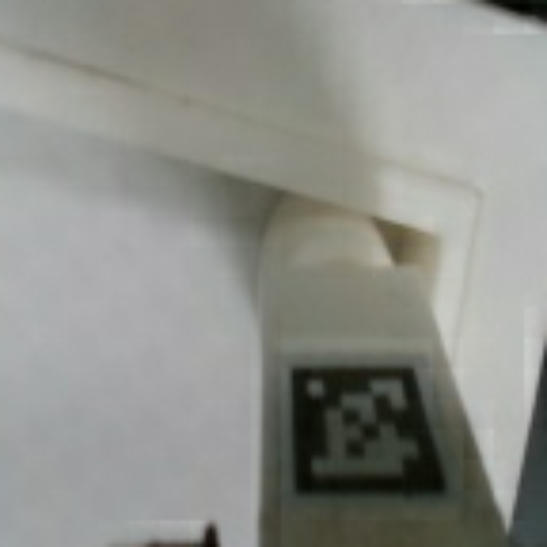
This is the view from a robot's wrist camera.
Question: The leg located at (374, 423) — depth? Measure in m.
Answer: 0.082 m

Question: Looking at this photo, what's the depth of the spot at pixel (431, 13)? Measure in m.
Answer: 0.118 m

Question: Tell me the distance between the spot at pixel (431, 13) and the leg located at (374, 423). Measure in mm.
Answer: 58 mm

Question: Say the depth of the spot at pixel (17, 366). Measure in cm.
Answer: 15.5 cm

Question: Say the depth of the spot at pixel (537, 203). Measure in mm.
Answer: 127 mm

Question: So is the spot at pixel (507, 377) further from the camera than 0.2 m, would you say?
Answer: no

